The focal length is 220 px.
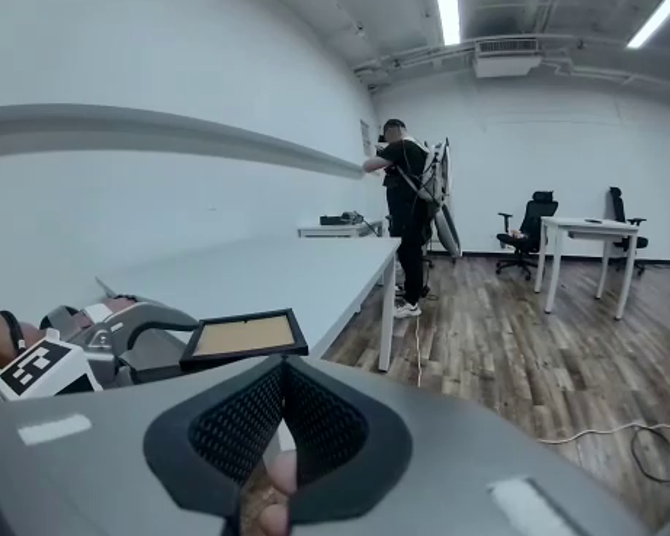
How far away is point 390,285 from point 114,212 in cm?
132.4

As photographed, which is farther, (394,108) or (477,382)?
(394,108)

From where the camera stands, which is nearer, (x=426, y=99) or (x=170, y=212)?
(x=170, y=212)

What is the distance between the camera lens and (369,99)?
3066 millimetres

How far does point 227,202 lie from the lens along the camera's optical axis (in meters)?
1.196

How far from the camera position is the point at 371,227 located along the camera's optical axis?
75.65 inches

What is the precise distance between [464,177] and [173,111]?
3.651m

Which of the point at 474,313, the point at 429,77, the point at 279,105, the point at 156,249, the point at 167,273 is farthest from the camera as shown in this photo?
the point at 429,77

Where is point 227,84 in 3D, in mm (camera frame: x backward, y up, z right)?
(-939, 1087, -591)

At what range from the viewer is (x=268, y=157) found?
1466 mm

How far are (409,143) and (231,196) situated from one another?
49.76 inches

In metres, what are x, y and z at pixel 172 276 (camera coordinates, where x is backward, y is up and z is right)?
(-0.549, -0.034, -0.485)

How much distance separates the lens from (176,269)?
63.9 centimetres

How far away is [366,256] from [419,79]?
3.844 m

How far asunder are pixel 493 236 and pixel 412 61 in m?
2.773

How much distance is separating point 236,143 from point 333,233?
3.188 feet

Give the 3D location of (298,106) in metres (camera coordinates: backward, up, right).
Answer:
(-1.531, 1.334, -0.254)

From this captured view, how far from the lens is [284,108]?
138.6 cm

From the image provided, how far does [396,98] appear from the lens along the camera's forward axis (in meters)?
3.042

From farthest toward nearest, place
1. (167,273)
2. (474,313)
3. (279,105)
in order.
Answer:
(474,313)
(279,105)
(167,273)

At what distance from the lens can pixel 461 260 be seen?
316.6cm

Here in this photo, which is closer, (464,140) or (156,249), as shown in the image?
(156,249)

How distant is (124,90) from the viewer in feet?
1.594
